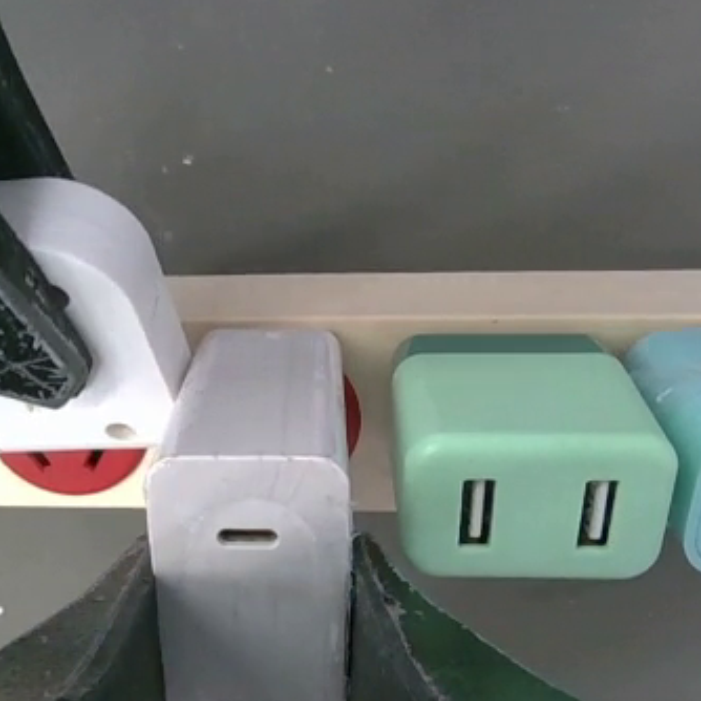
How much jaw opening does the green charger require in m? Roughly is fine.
Around 0.04m, I'd say.
